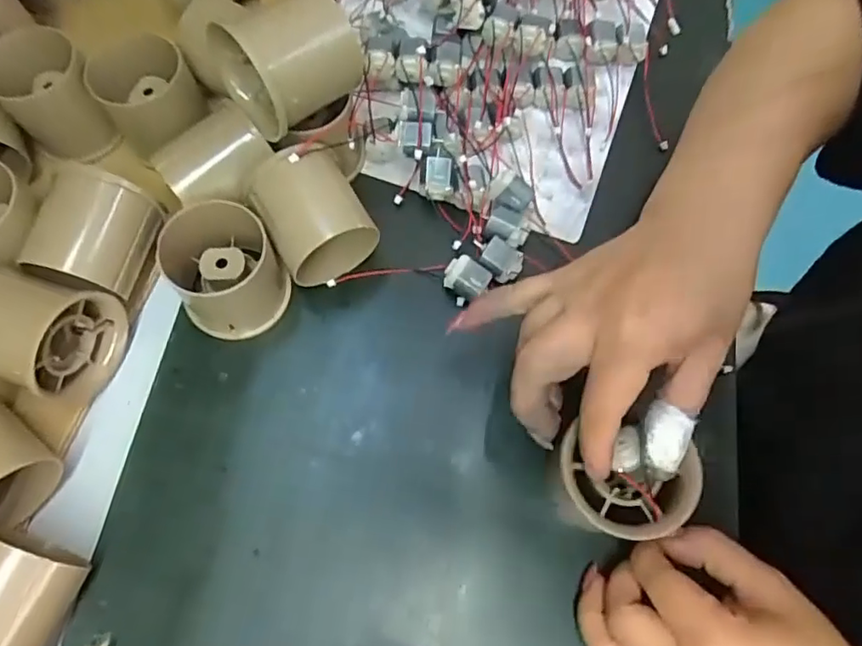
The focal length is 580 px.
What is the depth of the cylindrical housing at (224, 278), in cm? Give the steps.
Endpoints: (189, 205), (257, 336)
Physical size ≈ 7.5 cm
Size in pixels = sqrt((257 - 189)^2 + (336 - 205)^2) = 148 px
Depth = focal length * physical size / size in pixels = 580 * 7.5 / 148 = 29.4 cm
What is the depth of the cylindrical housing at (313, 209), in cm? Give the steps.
Endpoints: (278, 152), (347, 273)
Physical size ≈ 7.2 cm
Size in pixels = sqrt((347 - 278)^2 + (273 - 152)^2) = 139 px
Depth = focal length * physical size / size in pixels = 580 * 7.2 / 139 = 30.0 cm
